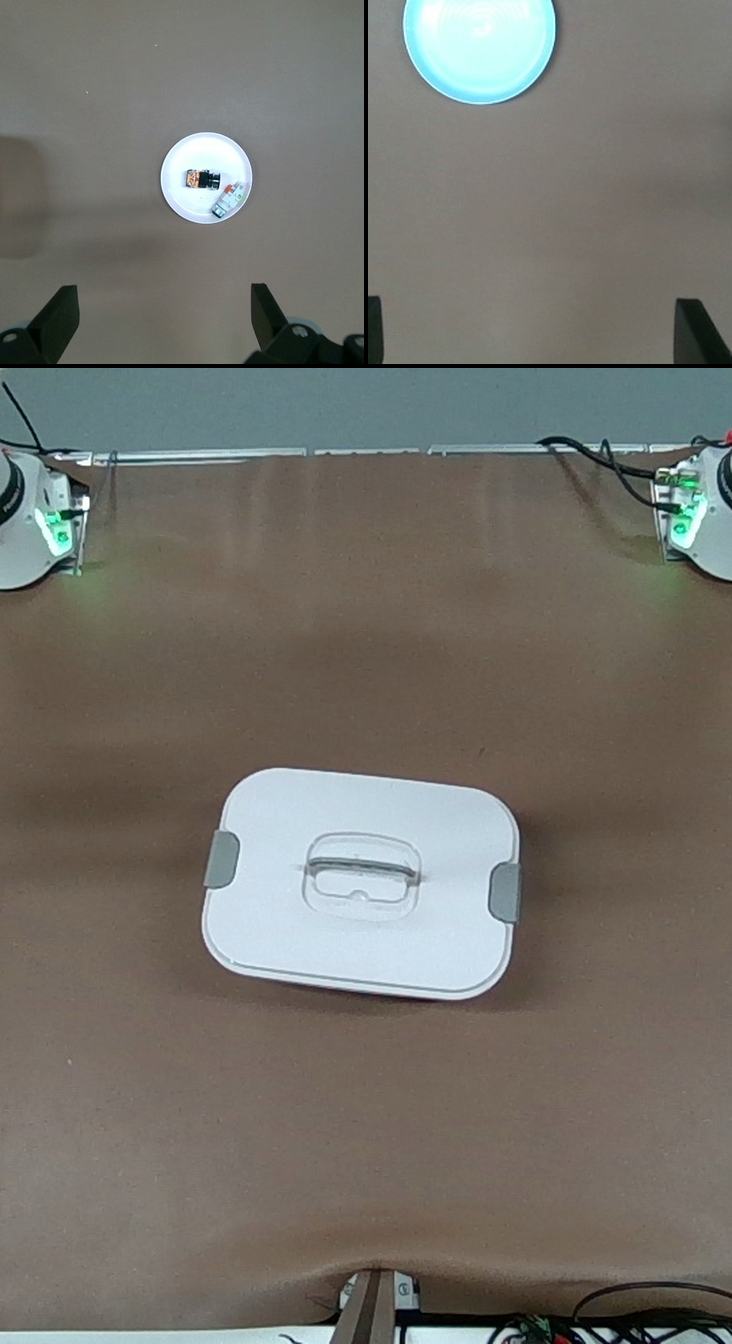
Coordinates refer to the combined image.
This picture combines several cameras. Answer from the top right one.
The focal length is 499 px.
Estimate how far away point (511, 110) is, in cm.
62.7
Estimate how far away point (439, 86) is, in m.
0.61
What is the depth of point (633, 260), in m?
0.66
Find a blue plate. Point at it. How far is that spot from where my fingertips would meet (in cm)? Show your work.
Where the fingertips would meet: pixel (527, 326), depth ≈ 16.4 cm
Blue plate: pixel (481, 23), depth ≈ 60.3 cm
Forward = object depth - fingertip depth = 60.3 - 16.4 = 43.9 cm
Right of the fingertips ≈ -8.4 cm
Down from the fingertips ≈ -20.2 cm
Total distance = √(forward² + right² + down²) = √(43.9² + (-8.4)² + (-20.2)²) = 49.0 cm
